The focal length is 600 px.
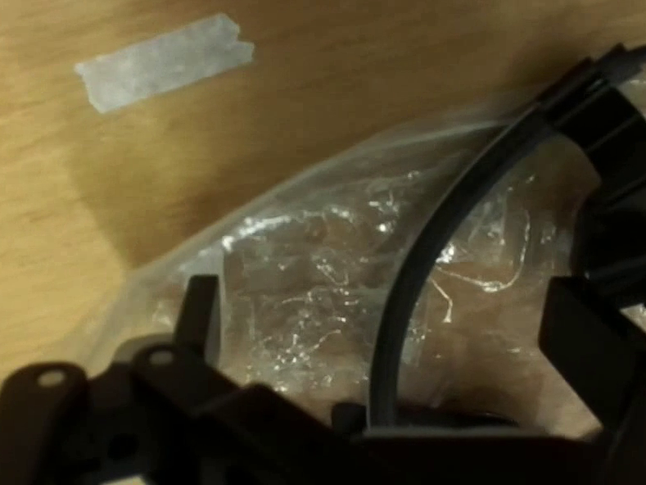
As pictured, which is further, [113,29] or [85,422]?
[113,29]

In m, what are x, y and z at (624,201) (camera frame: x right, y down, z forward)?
(0.075, -0.010, 0.156)

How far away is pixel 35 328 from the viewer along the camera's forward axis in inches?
7.34

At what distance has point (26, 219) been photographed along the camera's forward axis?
0.17 m

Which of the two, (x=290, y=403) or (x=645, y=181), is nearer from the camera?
(x=290, y=403)

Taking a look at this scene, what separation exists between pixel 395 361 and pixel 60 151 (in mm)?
113

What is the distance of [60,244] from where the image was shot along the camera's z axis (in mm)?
170

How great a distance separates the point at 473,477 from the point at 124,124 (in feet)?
0.38

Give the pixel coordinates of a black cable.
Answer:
[396,324]

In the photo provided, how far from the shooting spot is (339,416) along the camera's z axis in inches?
8.15

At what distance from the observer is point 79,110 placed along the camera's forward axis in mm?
149

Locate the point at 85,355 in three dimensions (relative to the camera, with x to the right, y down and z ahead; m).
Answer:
(-0.079, 0.037, 0.194)

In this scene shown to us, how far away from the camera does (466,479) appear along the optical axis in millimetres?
88

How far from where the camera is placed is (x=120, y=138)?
6.05 inches

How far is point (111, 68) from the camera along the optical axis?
5.66 inches

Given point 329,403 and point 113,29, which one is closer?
point 113,29

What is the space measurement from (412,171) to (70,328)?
11.7 centimetres

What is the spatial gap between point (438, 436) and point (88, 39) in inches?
4.60
